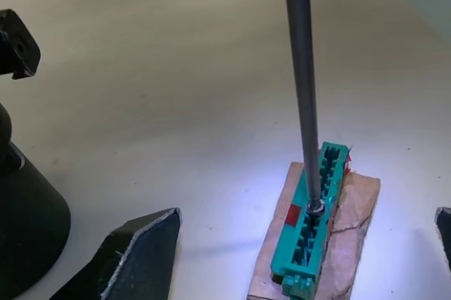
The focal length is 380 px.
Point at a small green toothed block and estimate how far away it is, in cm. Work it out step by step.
Pixel: (297, 257)
Edges: (286, 218), (330, 229)
Size in pixels = sqrt((330 - 286)^2 + (229 - 218)^2) = 45 px
True size: about 1.2 cm
Depth = focal length * true size / size in pixels = 380 * 1.2 / 45 = 10.1 cm
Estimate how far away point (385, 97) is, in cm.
14.5
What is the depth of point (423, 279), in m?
0.101
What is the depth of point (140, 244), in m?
0.076
